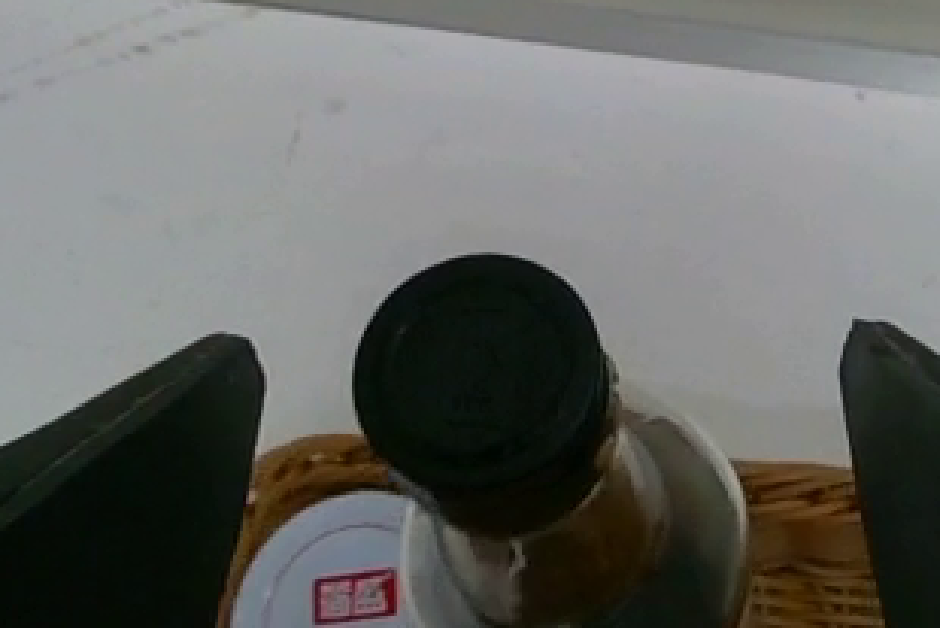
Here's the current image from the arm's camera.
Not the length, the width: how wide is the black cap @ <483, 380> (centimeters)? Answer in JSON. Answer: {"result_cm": 3.0}
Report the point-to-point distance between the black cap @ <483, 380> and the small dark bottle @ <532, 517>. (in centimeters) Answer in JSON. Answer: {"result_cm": 2.0}
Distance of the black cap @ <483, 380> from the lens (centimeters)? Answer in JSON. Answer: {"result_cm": 14.2}
